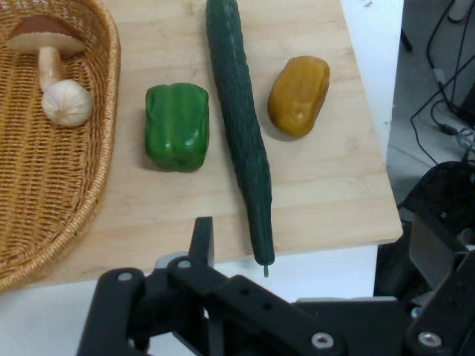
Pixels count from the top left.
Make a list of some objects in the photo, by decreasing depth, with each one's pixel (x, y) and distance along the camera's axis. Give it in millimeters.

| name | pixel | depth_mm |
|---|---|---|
| green cucumber | [230, 68] | 485 |
| wicker basket | [53, 178] | 471 |
| wooden board | [332, 188] | 470 |
| brown mushroom | [48, 36] | 469 |
| white garlic bulb | [65, 102] | 458 |
| yellow bell pepper | [297, 97] | 457 |
| green bell pepper | [177, 132] | 432 |

